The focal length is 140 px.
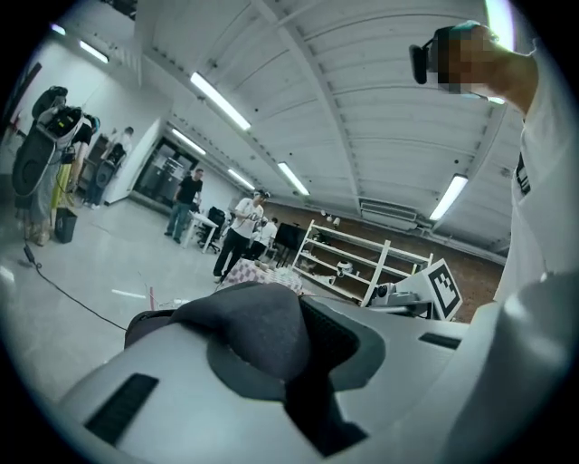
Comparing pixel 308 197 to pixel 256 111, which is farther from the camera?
pixel 308 197

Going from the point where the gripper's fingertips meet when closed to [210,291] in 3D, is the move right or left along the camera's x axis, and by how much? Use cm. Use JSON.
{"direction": "left", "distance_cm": 115.5}

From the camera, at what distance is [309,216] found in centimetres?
471.4

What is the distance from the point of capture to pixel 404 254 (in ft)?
7.999

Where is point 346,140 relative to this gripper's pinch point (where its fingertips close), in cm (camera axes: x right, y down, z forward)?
(82.7, -142.5, 169.4)

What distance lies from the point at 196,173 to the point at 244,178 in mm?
2112

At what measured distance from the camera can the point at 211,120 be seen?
8.206 feet

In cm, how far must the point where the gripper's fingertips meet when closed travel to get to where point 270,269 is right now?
177.8

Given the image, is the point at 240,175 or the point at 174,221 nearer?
the point at 174,221

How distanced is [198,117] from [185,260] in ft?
11.319

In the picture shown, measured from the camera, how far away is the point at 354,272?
3.298 m

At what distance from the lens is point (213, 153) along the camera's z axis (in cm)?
386.4

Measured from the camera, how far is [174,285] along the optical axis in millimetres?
1307

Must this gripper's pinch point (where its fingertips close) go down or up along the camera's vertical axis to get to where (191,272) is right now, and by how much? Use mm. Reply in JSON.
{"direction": "down", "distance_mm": 619}

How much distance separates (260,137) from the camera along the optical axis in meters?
2.673

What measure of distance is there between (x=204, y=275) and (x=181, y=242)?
1.547 m

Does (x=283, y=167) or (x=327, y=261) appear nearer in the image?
(x=283, y=167)

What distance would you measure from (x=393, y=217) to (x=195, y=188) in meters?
4.772

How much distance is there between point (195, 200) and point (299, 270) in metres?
3.319

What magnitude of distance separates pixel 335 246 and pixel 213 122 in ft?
15.208

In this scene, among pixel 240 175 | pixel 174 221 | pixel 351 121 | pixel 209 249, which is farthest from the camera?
pixel 240 175

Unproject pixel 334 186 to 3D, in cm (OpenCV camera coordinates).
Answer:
(110.7, -114.5, 337.7)

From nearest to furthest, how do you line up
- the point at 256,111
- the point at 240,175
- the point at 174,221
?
1. the point at 256,111
2. the point at 174,221
3. the point at 240,175

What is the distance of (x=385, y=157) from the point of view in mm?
1786

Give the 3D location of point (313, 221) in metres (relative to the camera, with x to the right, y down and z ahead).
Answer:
(0.629, -0.252, 3.892)

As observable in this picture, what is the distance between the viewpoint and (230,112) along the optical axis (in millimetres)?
1632

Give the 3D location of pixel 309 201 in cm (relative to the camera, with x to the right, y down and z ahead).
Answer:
(65.8, -103.4, 483.8)
